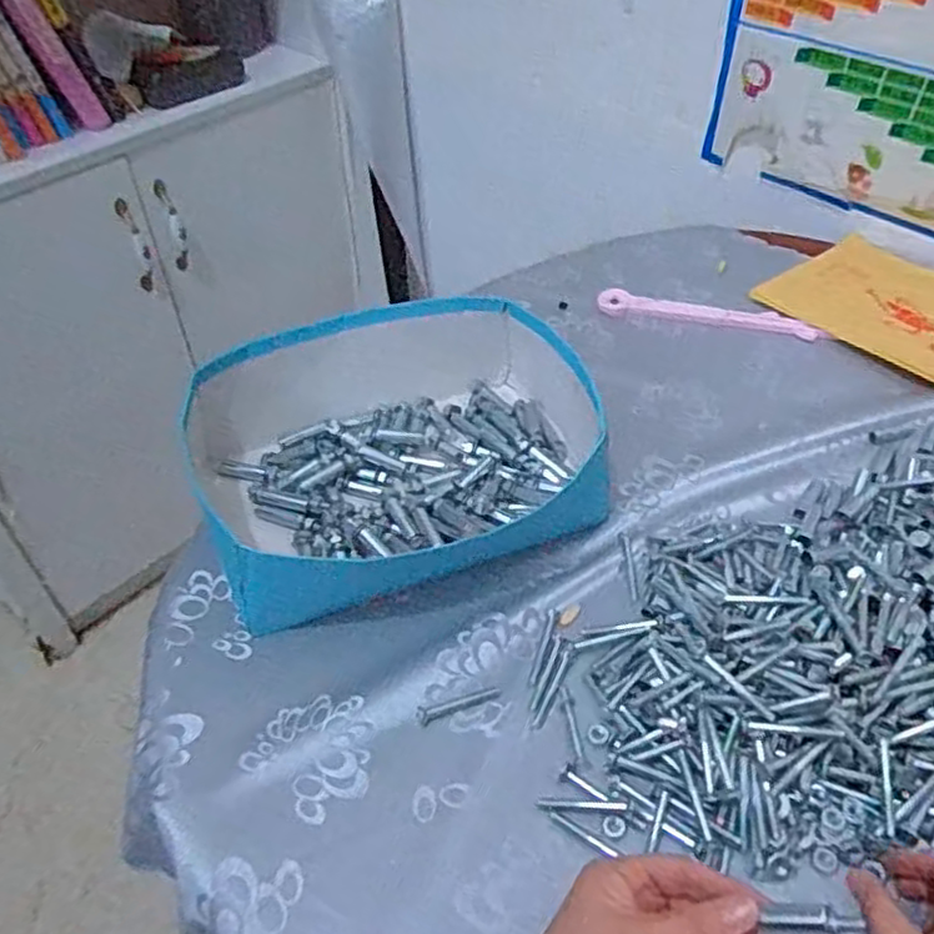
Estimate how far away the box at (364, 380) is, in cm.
62.2
